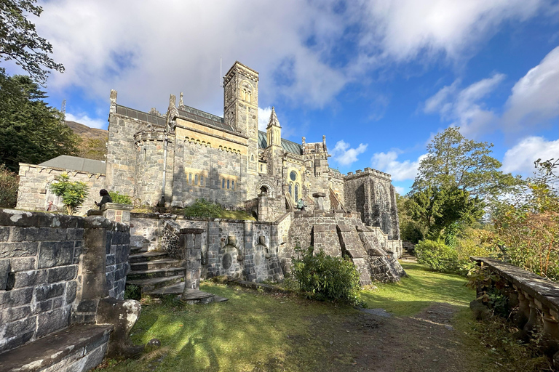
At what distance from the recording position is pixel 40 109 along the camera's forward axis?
923 inches

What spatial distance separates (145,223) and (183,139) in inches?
436

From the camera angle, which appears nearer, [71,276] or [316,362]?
[71,276]

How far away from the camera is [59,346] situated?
2.34 meters

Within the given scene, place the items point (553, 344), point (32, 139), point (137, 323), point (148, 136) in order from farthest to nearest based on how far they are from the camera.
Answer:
point (32, 139) > point (148, 136) > point (137, 323) > point (553, 344)

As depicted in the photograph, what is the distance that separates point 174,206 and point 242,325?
1467 cm

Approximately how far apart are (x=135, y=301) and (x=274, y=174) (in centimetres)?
2510

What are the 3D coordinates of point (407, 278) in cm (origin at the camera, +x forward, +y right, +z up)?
(1377, 768, -555)

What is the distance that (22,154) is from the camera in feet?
67.4

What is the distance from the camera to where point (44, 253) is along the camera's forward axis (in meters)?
2.62

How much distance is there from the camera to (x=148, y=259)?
298 inches

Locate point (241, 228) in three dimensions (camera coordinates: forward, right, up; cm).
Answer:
(1289, -214, -238)

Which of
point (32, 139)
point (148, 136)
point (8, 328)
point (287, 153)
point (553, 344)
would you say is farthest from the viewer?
point (287, 153)

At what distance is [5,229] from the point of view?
226cm

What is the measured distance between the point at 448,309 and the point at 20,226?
31.8 ft

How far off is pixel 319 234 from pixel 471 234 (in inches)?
531

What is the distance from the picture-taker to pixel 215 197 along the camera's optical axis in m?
20.0

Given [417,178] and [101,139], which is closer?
[417,178]

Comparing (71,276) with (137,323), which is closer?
(71,276)

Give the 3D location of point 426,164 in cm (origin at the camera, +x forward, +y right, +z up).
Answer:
(2583, 1652, 241)

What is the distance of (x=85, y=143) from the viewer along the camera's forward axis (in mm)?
41469

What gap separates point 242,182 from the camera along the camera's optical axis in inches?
859

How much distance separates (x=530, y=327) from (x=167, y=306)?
250 inches
